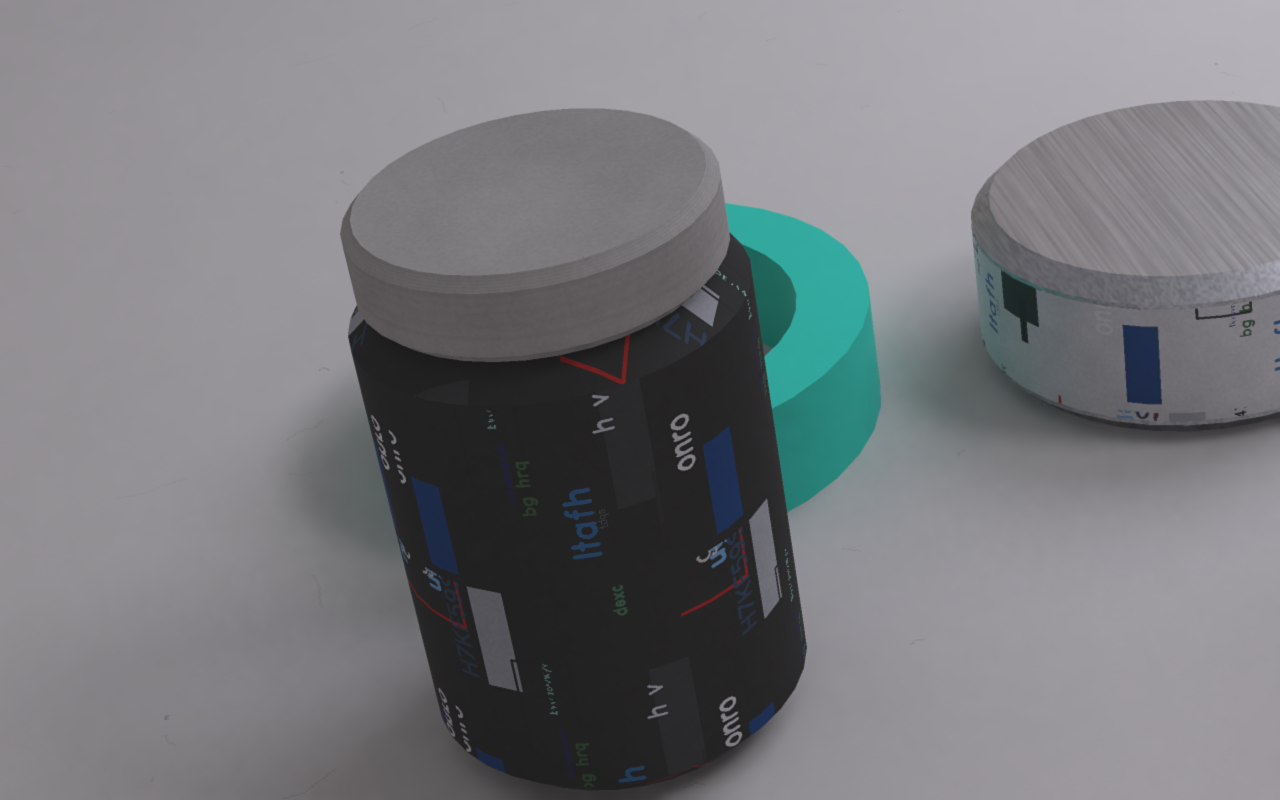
From where the picture was taken, the jar seen at <577, 444> is about 371 millimeters away.
Pixel <685, 62> sits deeper in the scene than pixel <184, 466>, by 145 millimeters.
Depth-wise, of pixel <901, 205> and pixel <452, 482>, the nearer is pixel <452, 482>.
Of pixel <294, 412> and pixel <492, 558>, the one sitting further away is pixel <294, 412>.
